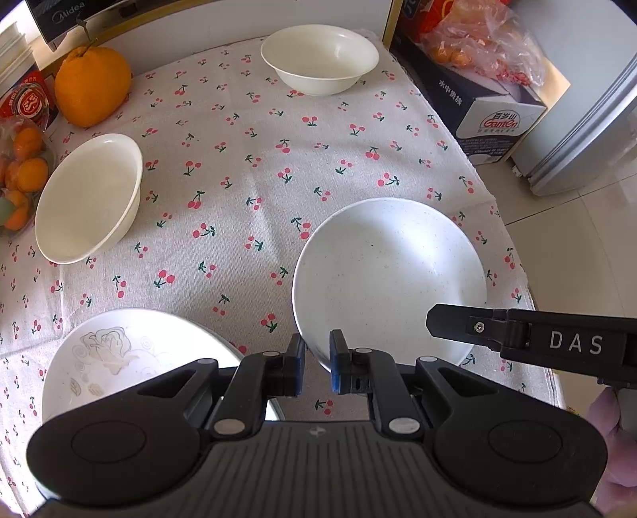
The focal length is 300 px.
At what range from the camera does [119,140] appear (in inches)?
7.28

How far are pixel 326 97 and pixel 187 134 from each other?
14.0cm

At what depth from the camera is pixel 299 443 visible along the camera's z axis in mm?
54

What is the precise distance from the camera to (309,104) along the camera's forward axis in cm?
25.6

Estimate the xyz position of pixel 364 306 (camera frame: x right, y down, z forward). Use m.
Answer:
(0.031, 0.023, 0.190)

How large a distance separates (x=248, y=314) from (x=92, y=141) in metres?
0.204

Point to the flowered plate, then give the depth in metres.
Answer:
(131,359), 0.158 metres

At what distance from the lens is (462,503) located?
0.034 meters

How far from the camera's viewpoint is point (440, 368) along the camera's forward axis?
3.46 inches

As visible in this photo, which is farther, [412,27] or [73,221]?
[412,27]

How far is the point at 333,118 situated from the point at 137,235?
0.202 m

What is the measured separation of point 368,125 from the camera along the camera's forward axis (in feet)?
0.828

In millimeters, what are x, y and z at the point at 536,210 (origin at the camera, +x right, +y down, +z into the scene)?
(590, -159, 619)

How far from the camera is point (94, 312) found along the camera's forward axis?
187mm

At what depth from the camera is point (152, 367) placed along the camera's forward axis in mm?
161

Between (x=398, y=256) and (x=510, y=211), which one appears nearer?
(x=398, y=256)

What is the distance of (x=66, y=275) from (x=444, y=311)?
0.287 meters

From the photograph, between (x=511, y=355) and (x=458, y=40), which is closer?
(x=511, y=355)
